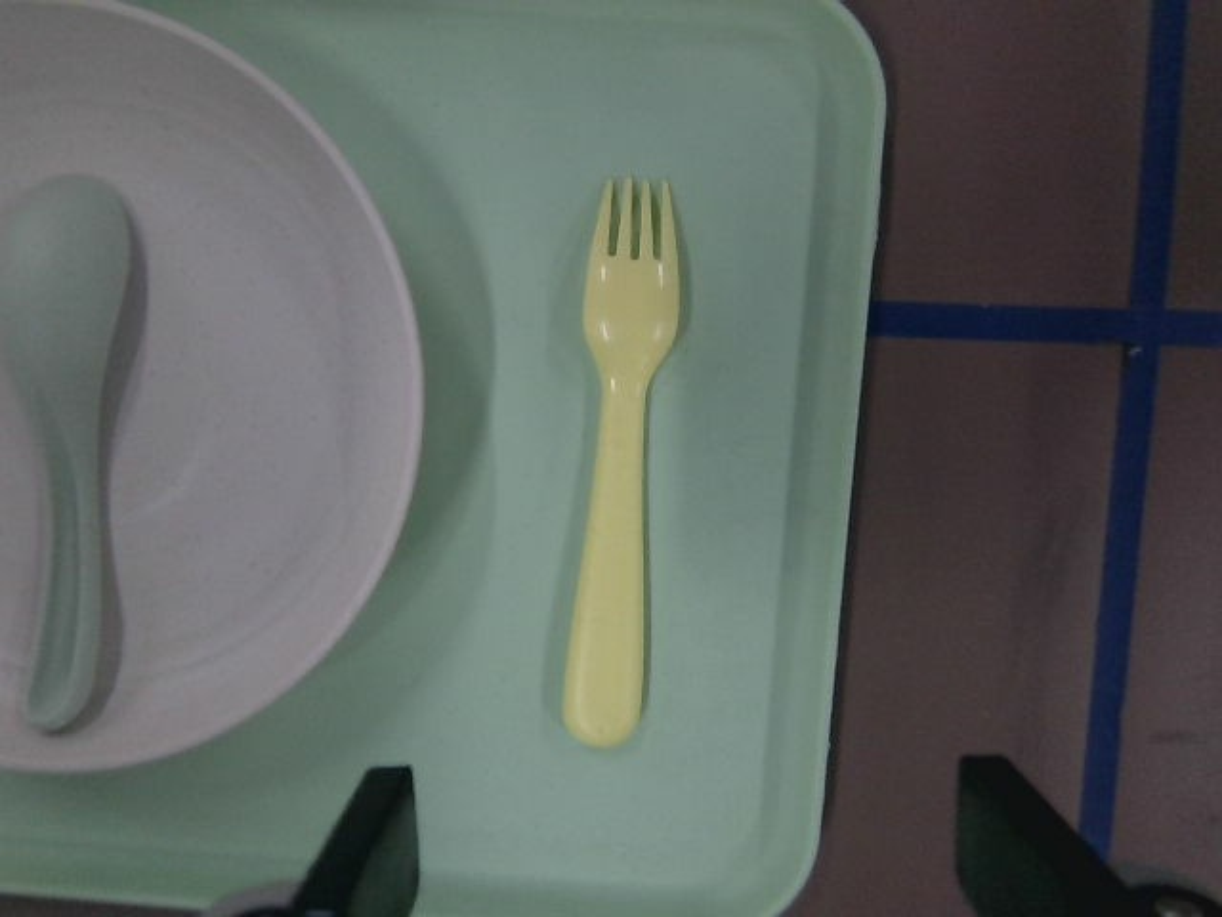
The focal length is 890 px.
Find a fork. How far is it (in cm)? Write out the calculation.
Pixel: (631, 323)
Edges: (609, 746), (637, 195)
Span in the image = √((637 − 609)² + (746 − 195)²) = 552 px
Real span ≈ 15.4 cm
Distance from the camera = focal length × real span ÷ span in the image = 890 × 15.4 ÷ 552 = 24.8 cm
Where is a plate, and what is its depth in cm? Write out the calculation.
Pixel: (264, 447)
Edges: (210, 41), (210, 736)
Span in the image = 736 − 41 = 695 px
Real span ≈ 18.1 cm
Distance from the camera = focal length × real span ÷ span in the image = 890 × 18.1 ÷ 695 = 23.2 cm
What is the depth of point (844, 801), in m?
0.26
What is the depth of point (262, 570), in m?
0.25
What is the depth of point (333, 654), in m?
0.25
